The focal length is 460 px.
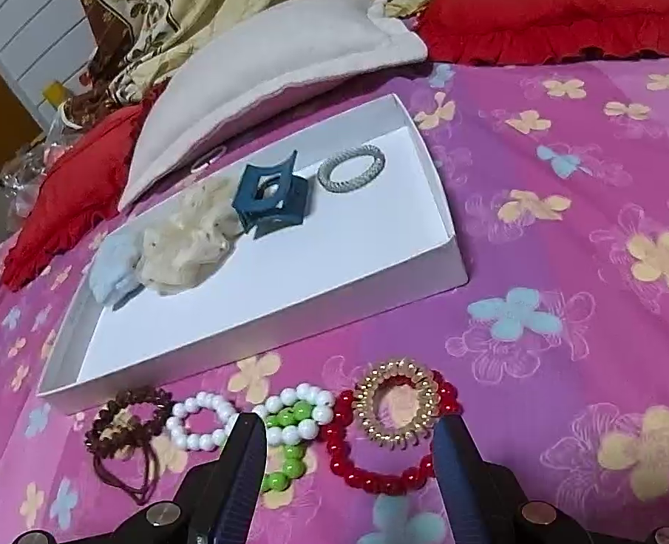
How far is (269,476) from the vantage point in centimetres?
20.2

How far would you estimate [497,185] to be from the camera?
28.0 centimetres

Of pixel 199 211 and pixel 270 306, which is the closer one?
pixel 270 306

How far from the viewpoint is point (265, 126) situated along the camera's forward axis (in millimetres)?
546

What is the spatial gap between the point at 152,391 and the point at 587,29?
1.610ft

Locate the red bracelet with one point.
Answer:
(382, 482)

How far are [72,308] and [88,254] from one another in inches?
7.78

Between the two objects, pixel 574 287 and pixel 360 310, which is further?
pixel 360 310

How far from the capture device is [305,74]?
468 mm

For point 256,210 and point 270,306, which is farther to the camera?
point 256,210

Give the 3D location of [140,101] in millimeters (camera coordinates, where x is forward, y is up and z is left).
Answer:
(929, 398, 443)

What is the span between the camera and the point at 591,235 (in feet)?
0.720

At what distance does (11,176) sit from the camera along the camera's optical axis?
871 mm

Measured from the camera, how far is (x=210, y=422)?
25.1 centimetres

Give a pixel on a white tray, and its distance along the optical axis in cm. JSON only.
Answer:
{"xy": [449, 260], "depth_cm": 22.5}

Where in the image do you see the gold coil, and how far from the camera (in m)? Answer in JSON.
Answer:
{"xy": [398, 397], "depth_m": 0.209}

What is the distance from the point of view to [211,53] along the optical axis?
0.547 m

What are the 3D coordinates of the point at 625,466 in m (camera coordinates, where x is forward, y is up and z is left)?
(0.137, -0.072, -0.112)

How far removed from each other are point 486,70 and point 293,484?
1.303ft

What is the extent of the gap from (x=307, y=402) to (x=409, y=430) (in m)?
0.055
